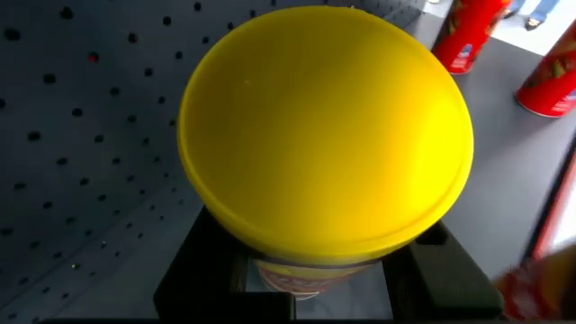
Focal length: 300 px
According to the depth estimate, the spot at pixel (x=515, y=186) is 324 mm from the camera.
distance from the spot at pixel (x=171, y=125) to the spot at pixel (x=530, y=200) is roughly 374 mm
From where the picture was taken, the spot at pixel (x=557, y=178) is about 330 mm away.
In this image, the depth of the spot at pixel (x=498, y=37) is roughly 498 mm.
